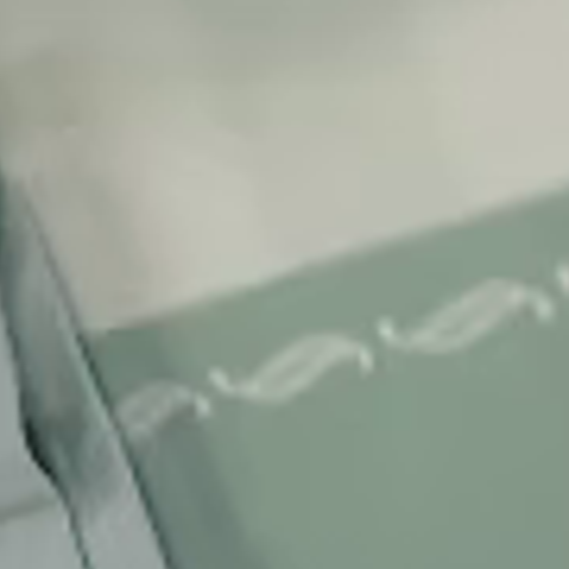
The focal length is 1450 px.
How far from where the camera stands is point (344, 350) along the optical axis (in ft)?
0.949

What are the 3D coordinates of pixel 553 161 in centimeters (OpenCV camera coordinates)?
(4.9, -2.2, 27.4)

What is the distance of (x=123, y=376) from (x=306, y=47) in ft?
0.251

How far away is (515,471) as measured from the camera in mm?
282

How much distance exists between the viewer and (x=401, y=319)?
28.5 cm

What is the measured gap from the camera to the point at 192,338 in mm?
299

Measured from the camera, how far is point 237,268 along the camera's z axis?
0.966ft

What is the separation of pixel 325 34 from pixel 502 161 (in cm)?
4.1

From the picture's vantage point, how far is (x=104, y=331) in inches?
12.00

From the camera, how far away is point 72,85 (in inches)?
11.84

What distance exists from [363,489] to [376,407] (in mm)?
17

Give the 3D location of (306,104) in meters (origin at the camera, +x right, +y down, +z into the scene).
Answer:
(0.004, -0.034, 0.287)

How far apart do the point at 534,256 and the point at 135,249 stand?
0.081m

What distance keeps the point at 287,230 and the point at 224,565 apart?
0.072 meters

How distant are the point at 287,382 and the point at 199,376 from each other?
19mm

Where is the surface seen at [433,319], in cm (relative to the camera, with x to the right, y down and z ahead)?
(2.9, 0.7, 28.4)

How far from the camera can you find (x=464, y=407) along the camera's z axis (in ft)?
0.930

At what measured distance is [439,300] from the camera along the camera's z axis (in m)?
0.283
